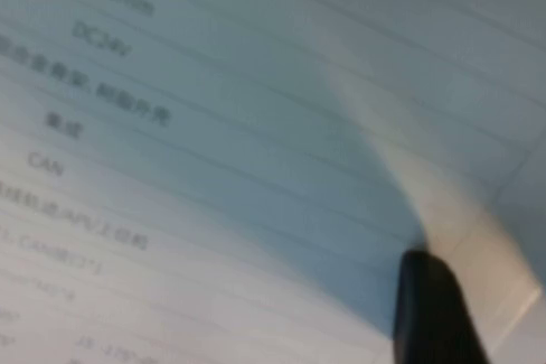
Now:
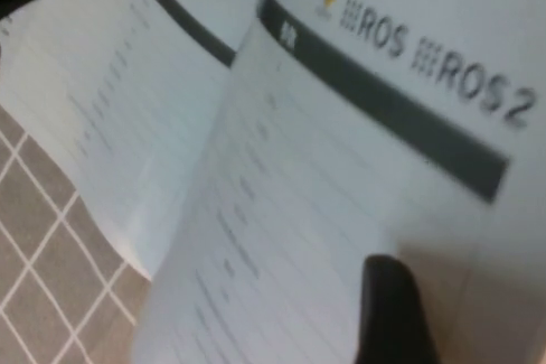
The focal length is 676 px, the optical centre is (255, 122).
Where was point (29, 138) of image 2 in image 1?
out of view
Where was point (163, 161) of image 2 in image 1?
out of view
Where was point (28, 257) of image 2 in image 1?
out of view
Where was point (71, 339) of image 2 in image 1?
out of view
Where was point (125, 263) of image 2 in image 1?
out of view
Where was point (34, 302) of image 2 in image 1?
out of view
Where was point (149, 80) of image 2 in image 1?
out of view
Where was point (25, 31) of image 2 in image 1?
out of view
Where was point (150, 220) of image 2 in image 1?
out of view
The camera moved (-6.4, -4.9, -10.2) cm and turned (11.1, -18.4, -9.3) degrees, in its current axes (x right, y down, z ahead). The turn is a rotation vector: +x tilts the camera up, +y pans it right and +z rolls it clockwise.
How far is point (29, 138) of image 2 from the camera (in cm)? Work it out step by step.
Same point in image 1: out of view, so can't triangulate
Depth: about 38.2 cm
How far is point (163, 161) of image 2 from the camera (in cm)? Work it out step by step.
Same point in image 1: out of view, so can't triangulate
Depth: about 32.7 cm
